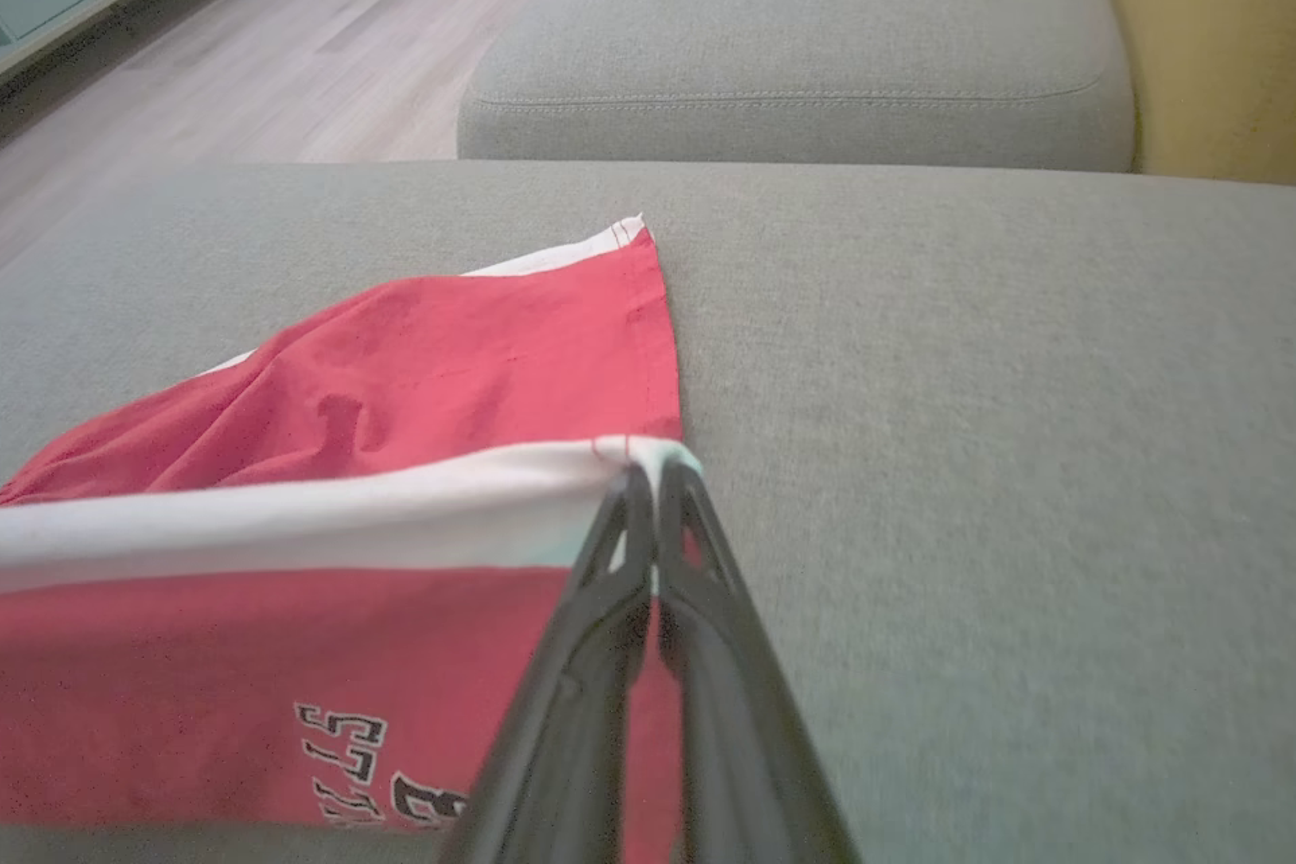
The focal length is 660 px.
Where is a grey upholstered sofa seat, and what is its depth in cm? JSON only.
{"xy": [758, 27], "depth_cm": 51.9}
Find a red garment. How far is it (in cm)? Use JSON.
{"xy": [285, 697], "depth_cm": 15.7}
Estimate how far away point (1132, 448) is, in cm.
21.7
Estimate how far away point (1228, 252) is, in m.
0.27
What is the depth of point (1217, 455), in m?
0.21
